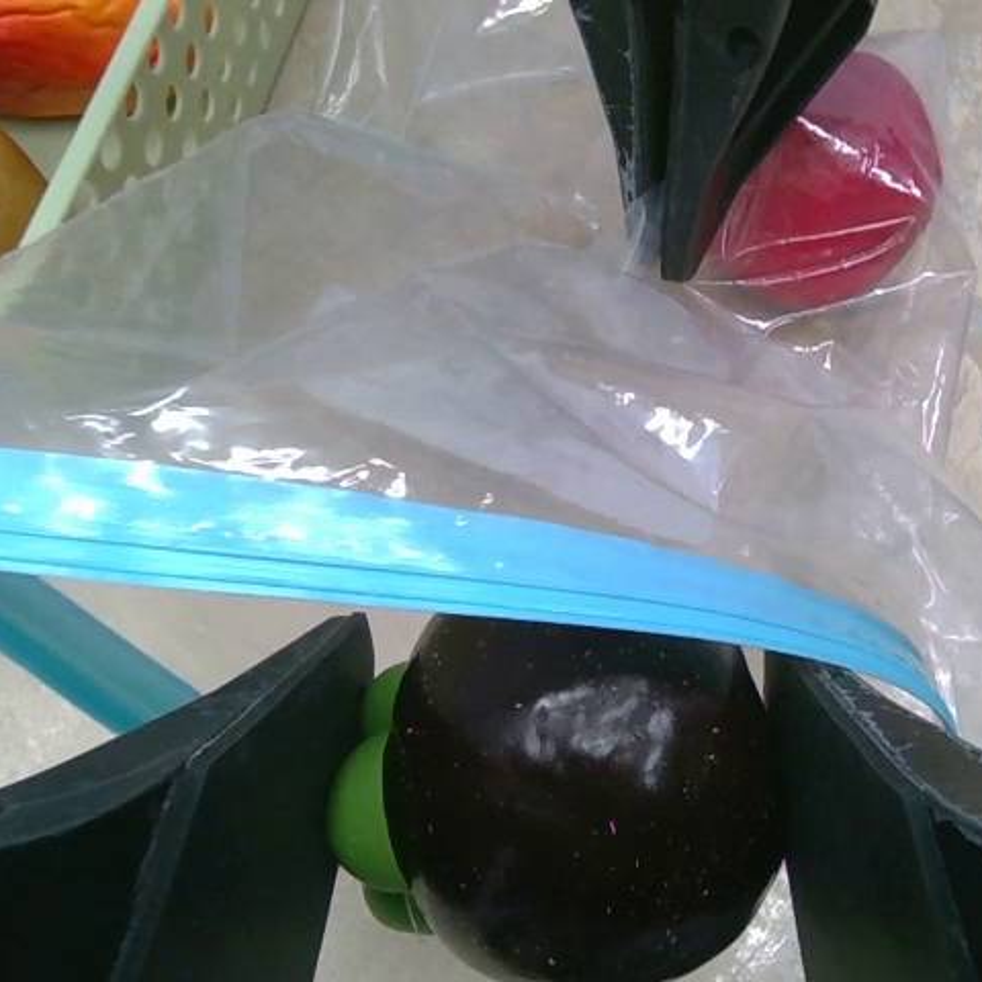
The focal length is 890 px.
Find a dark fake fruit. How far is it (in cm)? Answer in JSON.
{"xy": [586, 817], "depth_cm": 10.3}
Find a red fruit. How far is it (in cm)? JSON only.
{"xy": [833, 205], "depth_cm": 23.8}
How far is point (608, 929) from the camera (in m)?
0.10
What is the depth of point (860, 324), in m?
0.29
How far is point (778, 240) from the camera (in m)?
0.24
